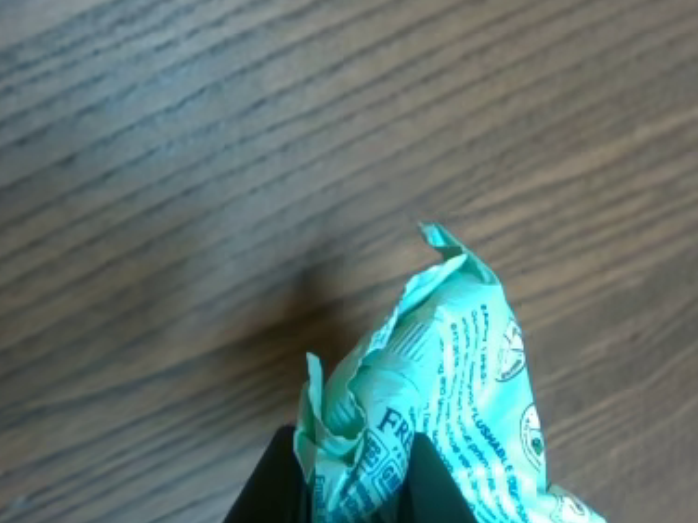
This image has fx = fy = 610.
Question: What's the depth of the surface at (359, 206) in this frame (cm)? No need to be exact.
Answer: around 19cm

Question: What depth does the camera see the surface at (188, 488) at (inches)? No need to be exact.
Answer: around 7in

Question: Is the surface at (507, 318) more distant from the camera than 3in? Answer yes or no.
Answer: yes

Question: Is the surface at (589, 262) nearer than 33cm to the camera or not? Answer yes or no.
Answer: yes

